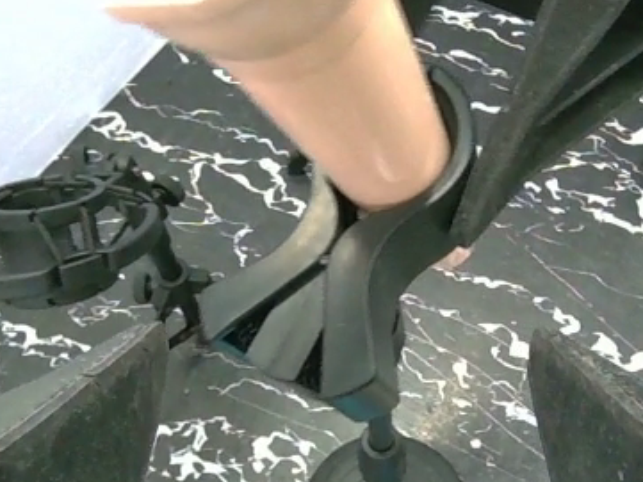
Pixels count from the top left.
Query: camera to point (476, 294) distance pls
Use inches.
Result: approximately 21.2 inches
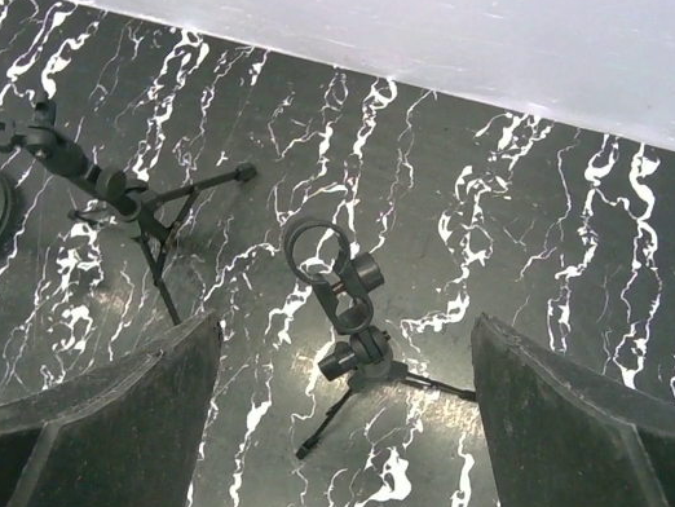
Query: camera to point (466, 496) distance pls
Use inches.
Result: approximately 15.6 inches
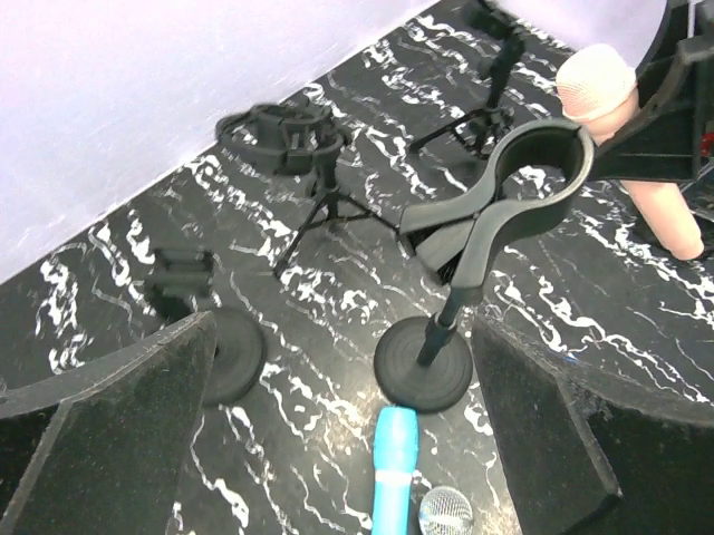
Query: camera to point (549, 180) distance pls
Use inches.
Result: approximately 23.9 inches
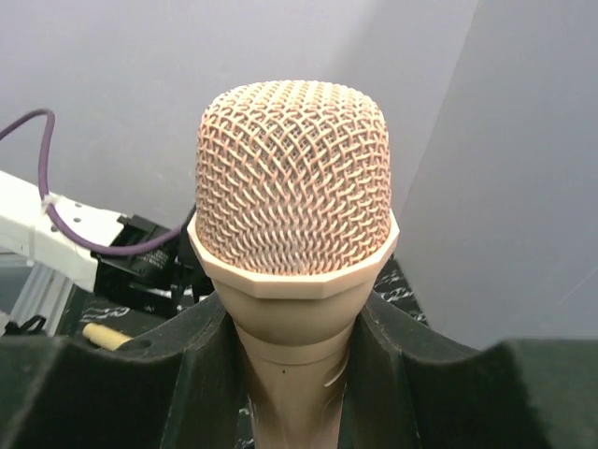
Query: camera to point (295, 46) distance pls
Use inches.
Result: approximately 24.3 inches
